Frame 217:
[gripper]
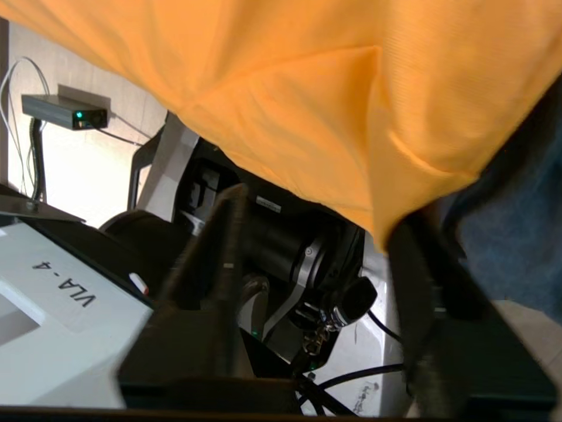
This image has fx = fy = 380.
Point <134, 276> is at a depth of 286 millimetres.
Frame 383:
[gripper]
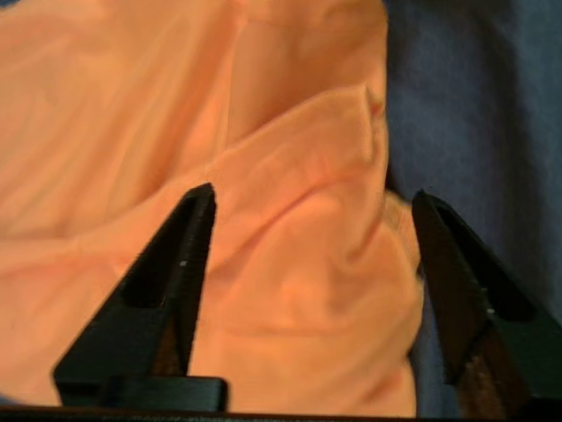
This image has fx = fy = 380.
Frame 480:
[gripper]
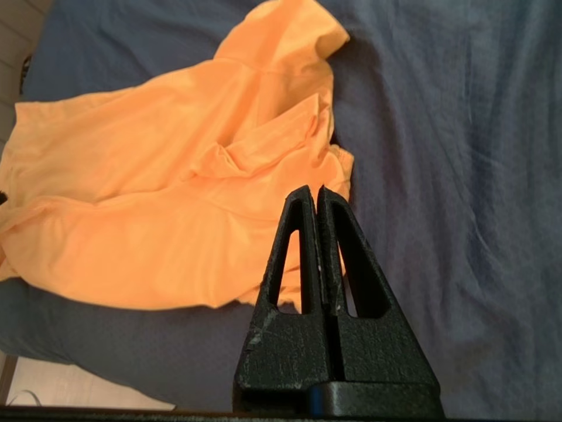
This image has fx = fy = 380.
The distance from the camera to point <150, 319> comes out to 398 millimetres.
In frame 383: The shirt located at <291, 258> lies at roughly 186 millimetres from the camera.
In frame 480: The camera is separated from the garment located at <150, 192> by 431 millimetres.
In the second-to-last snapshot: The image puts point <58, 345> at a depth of 244 millimetres.
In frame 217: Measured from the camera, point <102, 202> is 1128 millimetres away.
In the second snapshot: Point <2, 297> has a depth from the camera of 265 millimetres.
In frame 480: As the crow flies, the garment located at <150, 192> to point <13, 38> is 1247 millimetres.
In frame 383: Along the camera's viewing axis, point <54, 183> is 250 millimetres out.
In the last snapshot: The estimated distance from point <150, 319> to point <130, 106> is 274 millimetres.
